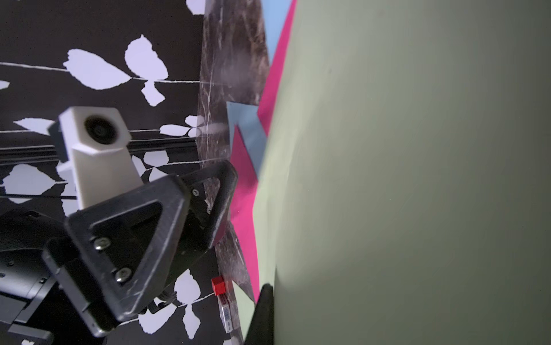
Q: Say how much deeper the spot at (139, 109) sits than the spot at (135, 55). Tell me briefly.
A: Around 138 mm deeper.
Q: the depth at the spot at (75, 231)? Tell me briefly.
A: Somewhere near 97 mm.
Q: Is the spot at (84, 188) nearer to the camera than the spot at (248, 141), or the other way round? Tell me briefly.
A: The spot at (84, 188), it seems.
